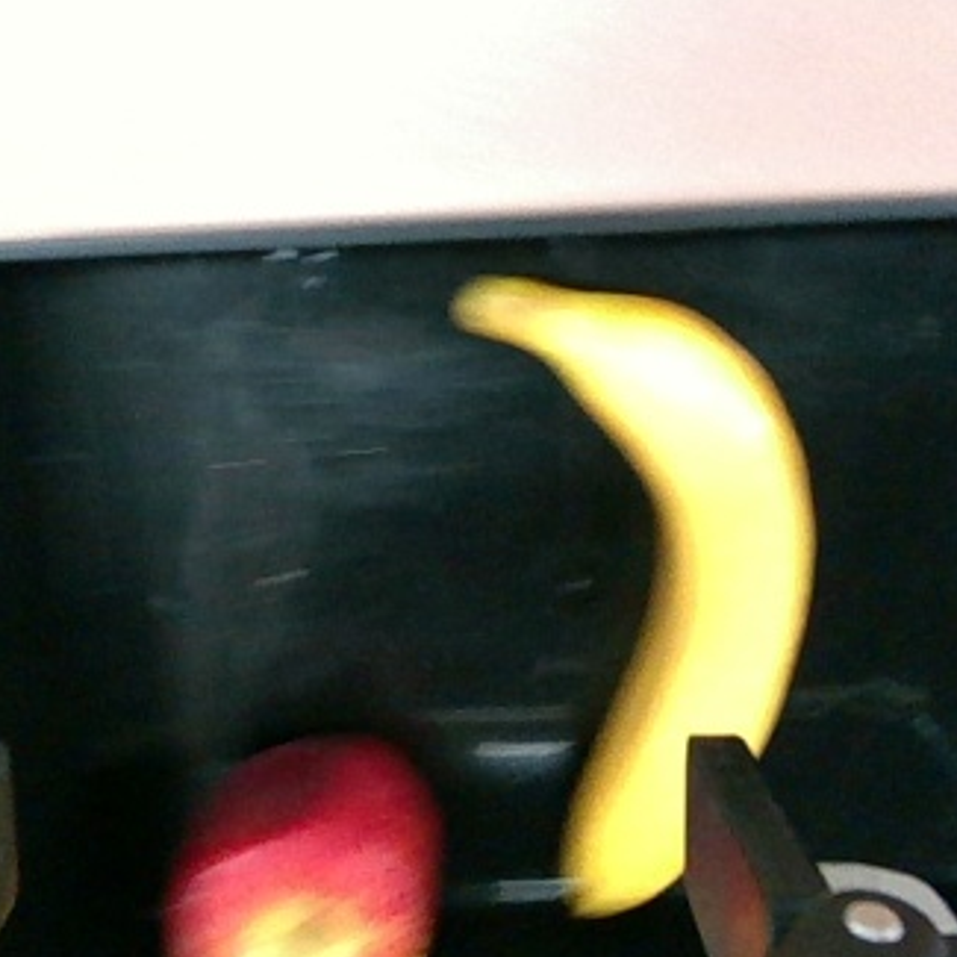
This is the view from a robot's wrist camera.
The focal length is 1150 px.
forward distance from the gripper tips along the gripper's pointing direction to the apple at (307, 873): 4.9 in
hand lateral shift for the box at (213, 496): Left by 2.2 in
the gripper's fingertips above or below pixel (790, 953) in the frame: Above
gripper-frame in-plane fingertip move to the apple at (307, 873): Left by 0.8 in, down by 3.5 in
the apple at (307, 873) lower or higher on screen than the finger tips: Lower
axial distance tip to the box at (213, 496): 7.2 in
